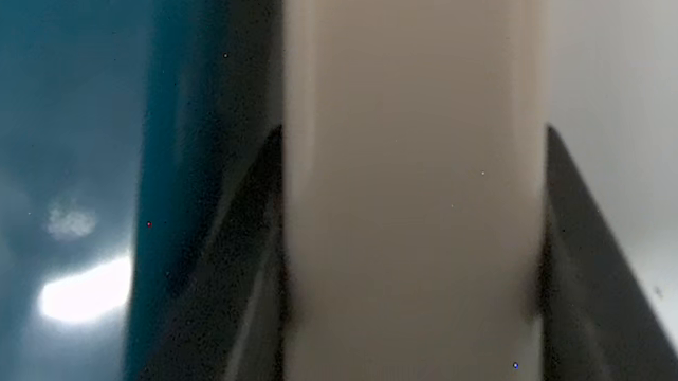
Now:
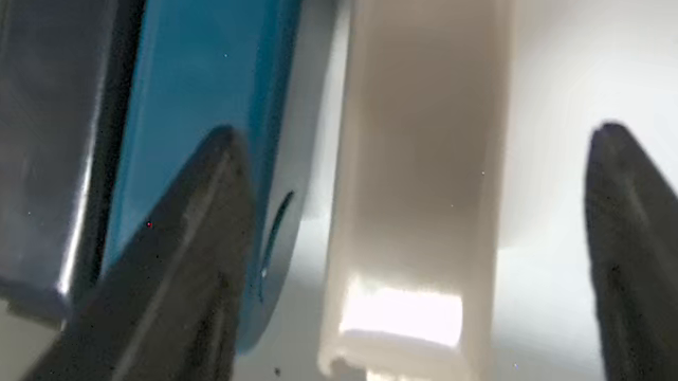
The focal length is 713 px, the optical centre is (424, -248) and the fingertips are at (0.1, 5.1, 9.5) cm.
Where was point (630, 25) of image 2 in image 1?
[664, 64]
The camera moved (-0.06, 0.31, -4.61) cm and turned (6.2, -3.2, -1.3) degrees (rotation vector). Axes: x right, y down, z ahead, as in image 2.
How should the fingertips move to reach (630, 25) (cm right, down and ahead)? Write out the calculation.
In image 1: (664, 64)
Lens distortion: small
Without the rotation = (664, 64) rotated by (-6.2, 3.2, 1.3) degrees = (716, 175)
Parallax in y = 175 - 25 = 150 px
Pixels from centre = 175 - (-248) = 423 px
Depth = (focal length * move down - pixels from centre * move ahead) / parallax = (713 * 0.31 - 423 * (-4.61)) / 150 = (221.03 - (-1950.03)) / 150 = 2171.06 / 150 = 14.5 cm
Right of the camera: about 4.2 cm
Down from the camera: about 5.2 cm
From the fingertips = (right, down, depth) - fingertips = (4.2, 5.2, 14.5) - (0.1, 5.1, 9.5) = (4.1, 0.1, 5.0) cm
Would closing now pinch that exact spot? no
